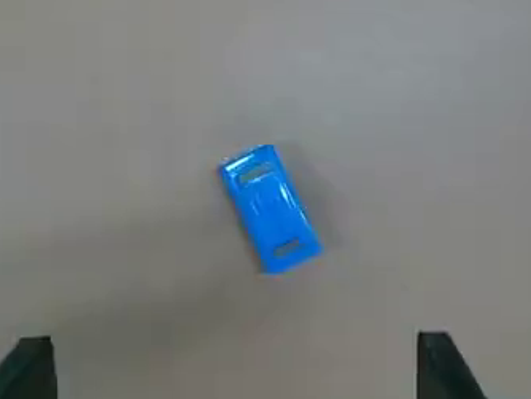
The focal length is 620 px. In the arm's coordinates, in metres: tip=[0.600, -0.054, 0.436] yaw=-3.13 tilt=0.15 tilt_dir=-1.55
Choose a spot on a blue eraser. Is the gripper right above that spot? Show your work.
Blue eraser: pixel (258, 182)
Where the gripper would land: (268, 197)
Offset right in the image: about -0.009 m
Offset up in the image: about 0.014 m
Image right, in the arm's axes = (cos(yaw), sin(yaw)) = (cos(-3.13), sin(-3.13)) = (-1.000, -0.012)
Image up, in the arm's axes = (-sin(yaw), cos(yaw)) = (0.012, -1.000)
Move = offset right * image right + offset up * image up = -0.009 * (-1.000, -0.012) + 0.014 * (0.012, -1.000) = (0.009, -0.014) m
Target = tip + move = (0.600, -0.054) + (0.009, -0.014) = (0.609, -0.068) m
Length of the move = sqrt(0.009^2 + (-0.014)^2) = 0.017 m
Lined up (within 0.02 m)? 0.017 < 0.02, so yes
